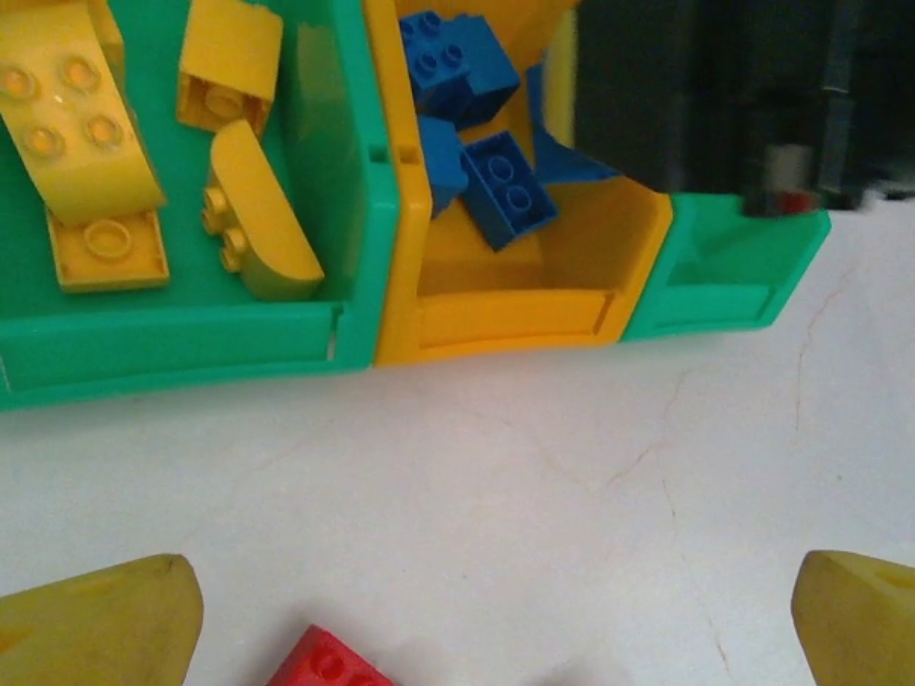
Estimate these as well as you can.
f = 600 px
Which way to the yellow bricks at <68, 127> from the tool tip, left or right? left
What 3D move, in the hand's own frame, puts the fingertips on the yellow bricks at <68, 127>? Left by 126 millimetres / up by 59 millimetres / forward by 118 millimetres
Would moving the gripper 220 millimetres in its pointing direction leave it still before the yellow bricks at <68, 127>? No
